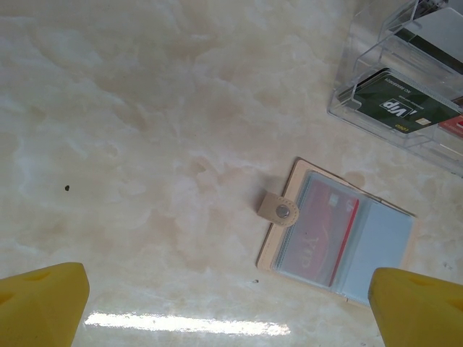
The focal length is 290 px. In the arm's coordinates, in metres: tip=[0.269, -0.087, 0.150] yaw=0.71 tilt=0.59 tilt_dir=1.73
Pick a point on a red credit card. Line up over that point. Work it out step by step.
Red credit card: pixel (314, 245)
Going straight down, the gripper lands at: (170, 225)
Gap right in the image ≈ 0.126 m
Gap up in the image ≈ -0.022 m
Image right, in the arm's axes = (cos(yaw), sin(yaw)) = (cos(0.71), sin(0.71)) = (0.758, 0.652)
Image up, in the arm's axes = (-sin(yaw), cos(yaw)) = (-0.652, 0.758)
Move = gap right × image right + gap up × image up = 0.126 × (0.758, 0.652) + (-0.022) × (-0.652, 0.758) = (0.110, 0.065) m
Goal = tip + move = (0.269, -0.087) + (0.110, 0.065) = (0.379, -0.022) m
Length of the move = √(0.110² + 0.065²) = 0.128 m
Lined up to begin with (within 0.02 m)? 0.128 ≥ 0.02, so no
